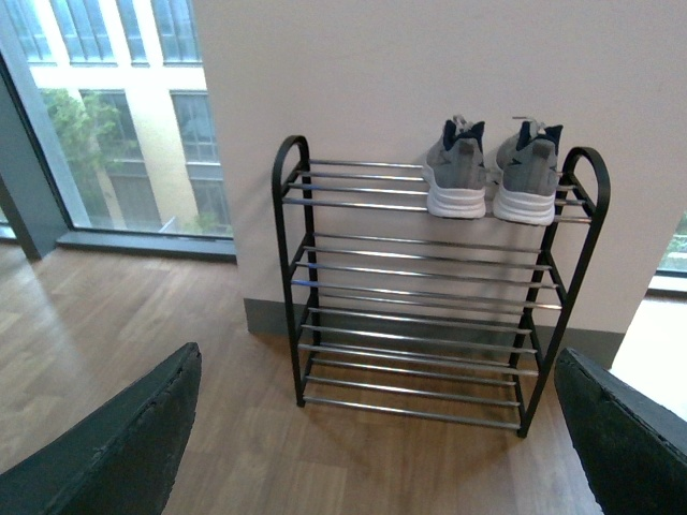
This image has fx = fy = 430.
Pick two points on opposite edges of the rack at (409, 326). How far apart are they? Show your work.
True size: about 50.4 cm
Edge pixels: (282, 282), (578, 293)
Size in the image = sqrt((578 - 282)^2 + (293 - 282)^2) = 296 px
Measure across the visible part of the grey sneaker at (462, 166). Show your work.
True size: about 9.8 cm
Edge pixels: (423, 165), (484, 167)
Size in the image = sqrt((484 - 423)^2 + (167 - 165)^2) = 61 px
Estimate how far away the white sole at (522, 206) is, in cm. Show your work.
True size: about 8.4 cm
Edge pixels: (494, 201), (554, 212)
Size in the image = sqrt((554 - 494)^2 + (212 - 201)^2) = 61 px
Depth = focal length * true size / size in the image = 430 * 8.4 / 61 = 59.2 cm
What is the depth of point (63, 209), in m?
1.555
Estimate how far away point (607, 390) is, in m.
0.082
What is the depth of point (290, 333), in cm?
90.8
